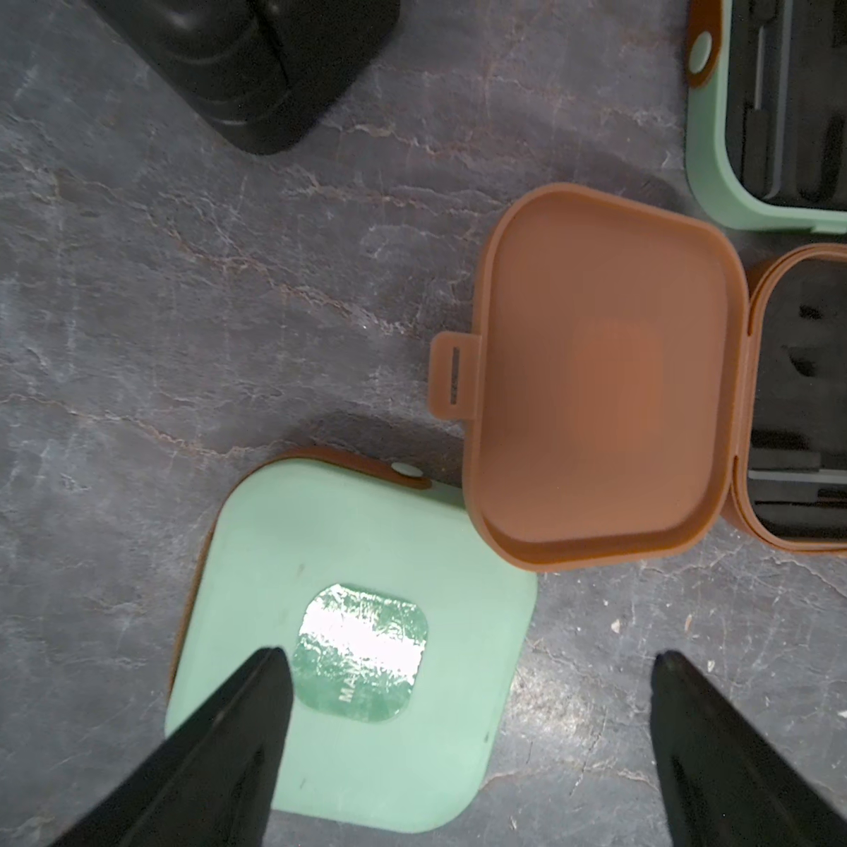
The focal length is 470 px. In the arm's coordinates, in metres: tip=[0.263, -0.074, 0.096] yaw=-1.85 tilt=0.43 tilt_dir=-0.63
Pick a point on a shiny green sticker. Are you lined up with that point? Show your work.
Shiny green sticker: at (360, 652)
Where the gripper would land: (436, 565)
Error right in the picture ≈ -0.025 m
Error up in the picture ≈ -0.026 m
Picture right, in the arm's axes = (cos(yaw), sin(yaw)) = (cos(-1.85), sin(-1.85)) = (-0.276, -0.961)
Picture up, in the arm's axes = (-sin(yaw), cos(yaw)) = (0.961, -0.276)
Move = error right × picture right + error up × picture up = -0.025 × (-0.276, -0.961) + (-0.026) × (0.961, -0.276) = (-0.018, 0.031) m
New position = tip + move = (0.263, -0.074) + (-0.018, 0.031) = (0.245, -0.043) m
Distance to move = √((-0.018)² + 0.031²) = 0.036 m
Lined up (within 0.02 m)? 0.036 ≥ 0.02, so no
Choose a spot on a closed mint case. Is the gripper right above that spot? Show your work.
Closed mint case: at (369, 536)
Where the gripper would land: (436, 565)
Error right in the picture ≈ -0.021 m
Error up in the picture ≈ 0.009 m
Picture right, in the arm's axes = (cos(yaw), sin(yaw)) = (cos(-1.85), sin(-1.85)) = (-0.276, -0.961)
Picture up, in the arm's axes = (-sin(yaw), cos(yaw)) = (0.961, -0.276)
Move = error right × picture right + error up × picture up = -0.021 × (-0.276, -0.961) + 0.009 × (0.961, -0.276) = (0.014, 0.018) m
New position = tip + move = (0.263, -0.074) + (0.014, 0.018) = (0.277, -0.056) m
Distance to move = √(0.014² + 0.018²) = 0.023 m
Lined up (within 0.02 m)? 0.023 ≥ 0.02, so no
